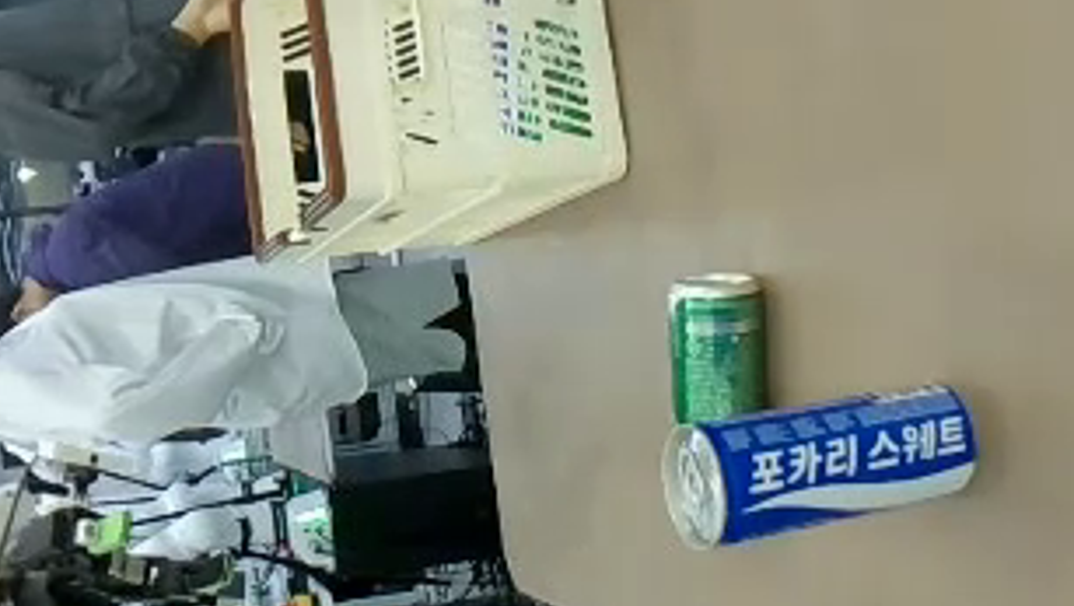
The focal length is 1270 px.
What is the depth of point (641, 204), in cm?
82.4
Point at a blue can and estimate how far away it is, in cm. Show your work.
Location: (820, 471)
Edges: (811, 406), (831, 520)
Size in the image = √((831 − 811)² + (520 − 406)²) = 116 px
True size ≈ 4.8 cm
Distance = focal length × true size / size in the image = 1270 × 4.8 / 116 = 52.6 cm
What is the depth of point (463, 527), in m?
3.26
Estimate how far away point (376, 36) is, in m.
0.77
